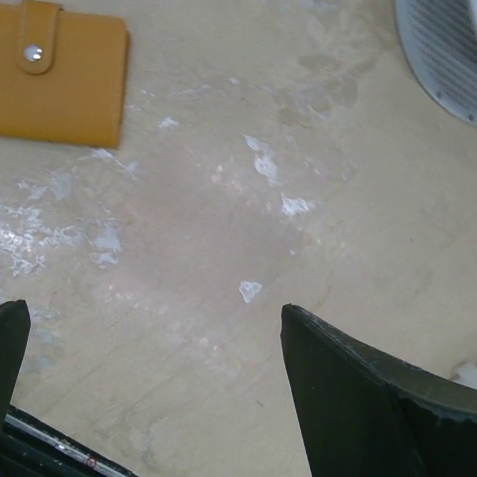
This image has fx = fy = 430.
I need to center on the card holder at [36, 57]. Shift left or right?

left

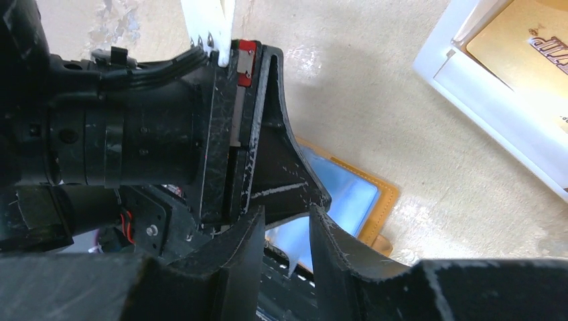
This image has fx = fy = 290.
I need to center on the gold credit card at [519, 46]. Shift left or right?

right

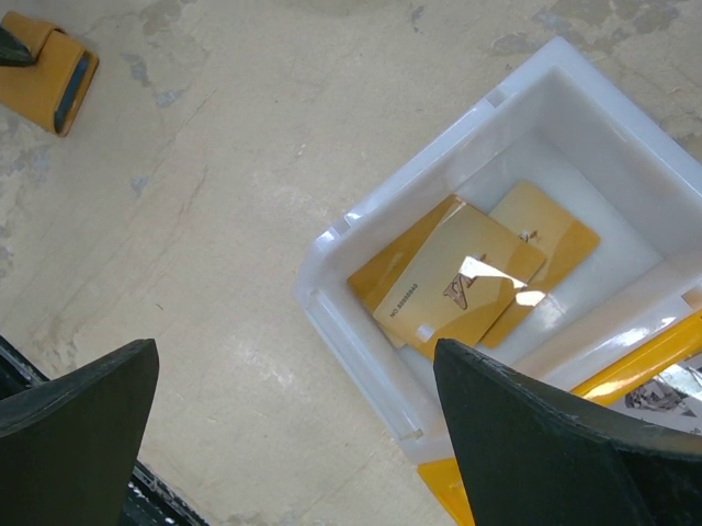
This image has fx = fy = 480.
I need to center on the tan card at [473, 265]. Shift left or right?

right

